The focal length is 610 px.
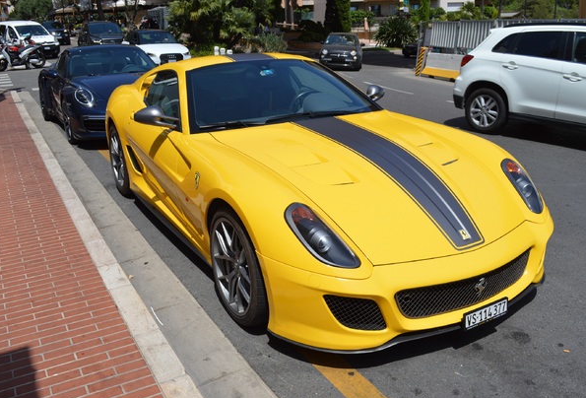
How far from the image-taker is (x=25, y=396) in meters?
3.27

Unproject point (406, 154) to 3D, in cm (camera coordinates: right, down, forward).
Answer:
(75, -30, 403)

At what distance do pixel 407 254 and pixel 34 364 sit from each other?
88.8 inches

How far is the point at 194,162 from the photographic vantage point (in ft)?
13.9

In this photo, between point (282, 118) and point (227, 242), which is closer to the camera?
point (227, 242)

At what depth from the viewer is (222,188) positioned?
3.76 m

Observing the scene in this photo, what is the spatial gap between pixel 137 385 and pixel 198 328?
0.71 meters

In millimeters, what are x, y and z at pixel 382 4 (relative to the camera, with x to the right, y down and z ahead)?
(11537, -25034, 78072)

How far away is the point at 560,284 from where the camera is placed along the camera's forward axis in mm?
4404

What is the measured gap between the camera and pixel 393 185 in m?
3.66

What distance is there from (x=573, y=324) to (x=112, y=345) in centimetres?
289

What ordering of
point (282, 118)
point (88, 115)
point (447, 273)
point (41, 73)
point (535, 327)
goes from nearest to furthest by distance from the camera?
point (447, 273)
point (535, 327)
point (282, 118)
point (88, 115)
point (41, 73)

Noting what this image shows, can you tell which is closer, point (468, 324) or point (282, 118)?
point (468, 324)

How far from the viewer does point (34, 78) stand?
21.9m

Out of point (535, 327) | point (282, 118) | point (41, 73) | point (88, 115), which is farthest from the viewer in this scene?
point (41, 73)

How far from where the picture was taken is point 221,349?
3.70m

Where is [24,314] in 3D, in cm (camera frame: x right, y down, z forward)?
(-186, 80, 418)

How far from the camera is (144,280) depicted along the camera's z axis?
15.5 feet

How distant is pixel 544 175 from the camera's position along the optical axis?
7340 millimetres

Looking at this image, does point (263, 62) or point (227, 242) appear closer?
point (227, 242)

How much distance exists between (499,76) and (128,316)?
7440 mm

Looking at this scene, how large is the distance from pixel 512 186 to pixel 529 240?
0.49m

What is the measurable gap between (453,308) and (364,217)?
69cm
